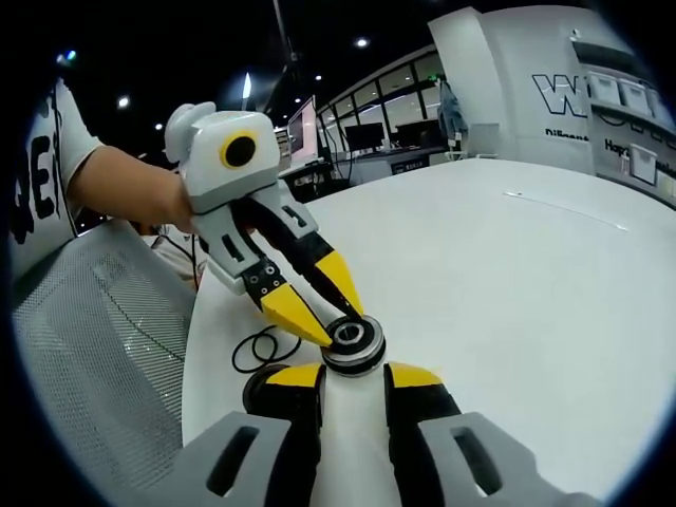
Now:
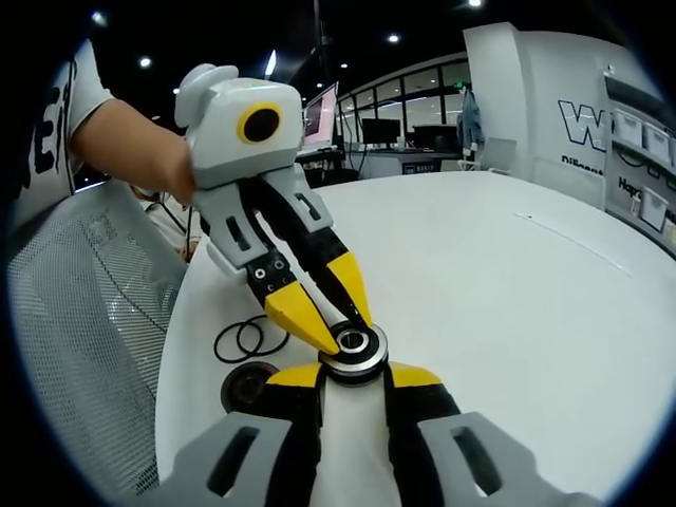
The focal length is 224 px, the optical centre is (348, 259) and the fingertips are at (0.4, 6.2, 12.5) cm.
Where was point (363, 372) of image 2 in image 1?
[361, 360]
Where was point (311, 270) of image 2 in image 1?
[304, 273]
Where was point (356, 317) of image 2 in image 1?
[348, 309]
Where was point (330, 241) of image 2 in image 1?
[316, 243]
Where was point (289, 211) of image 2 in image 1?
[279, 223]
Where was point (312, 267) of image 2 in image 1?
[304, 270]
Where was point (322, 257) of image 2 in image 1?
[310, 258]
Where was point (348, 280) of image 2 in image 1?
[336, 276]
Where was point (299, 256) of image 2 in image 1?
[292, 261]
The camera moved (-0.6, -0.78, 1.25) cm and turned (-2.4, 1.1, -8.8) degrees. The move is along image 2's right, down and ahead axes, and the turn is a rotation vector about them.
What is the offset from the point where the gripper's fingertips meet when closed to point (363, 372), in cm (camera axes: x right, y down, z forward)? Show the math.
In image 1: (361, 360)
Lens distortion: too large to triangulate
Depth ≈ 11.6 cm
Right of the camera ≈ 0.9 cm
Down from the camera ≈ 6.5 cm
From the fingertips = (right, down, depth) − fingertips = (0.9, 6.5, 11.6) − (0.4, 6.2, 12.5) = (0.5, 0.3, -0.9) cm
Is that point where the fingertips would close? yes
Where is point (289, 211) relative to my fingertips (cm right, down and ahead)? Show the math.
In image 1: (279, 223)
Lens distortion: small
Corrected for the turn = (279, 223) rotated by (2.4, -1.1, 8.8) degrees = (281, 202)
Parallax in y = 202 − 211 = -9 px, too small to triangulate
Depth ≈ 13.9 cm
Right of the camera ≈ -3.8 cm
Down from the camera ≈ -3.1 cm
From the fingertips = (right, down, depth) − fingertips = (-3.8, -3.1, 13.9) − (0.4, 6.2, 12.5) = (-4.2, -9.3, 1.4) cm
Is that point where the fingertips would close? no
